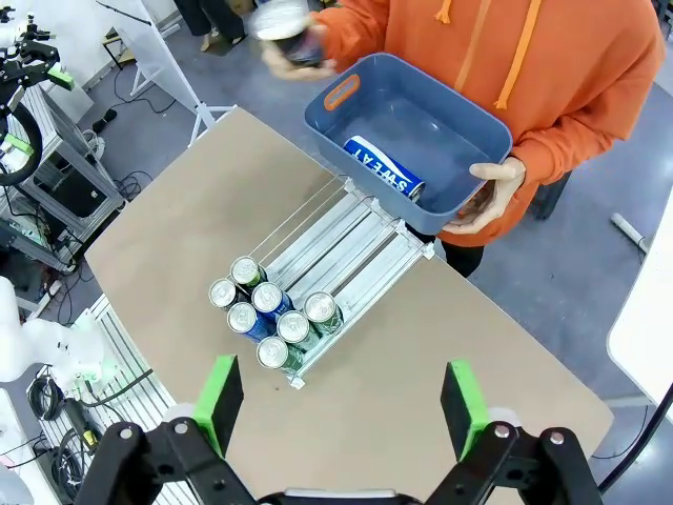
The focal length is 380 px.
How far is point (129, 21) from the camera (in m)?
1.435
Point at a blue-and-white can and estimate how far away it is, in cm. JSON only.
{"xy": [271, 300], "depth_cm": 60.9}
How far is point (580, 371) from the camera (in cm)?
141.8
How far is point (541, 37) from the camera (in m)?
0.374
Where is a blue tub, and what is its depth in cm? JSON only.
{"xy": [384, 100], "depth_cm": 62.5}
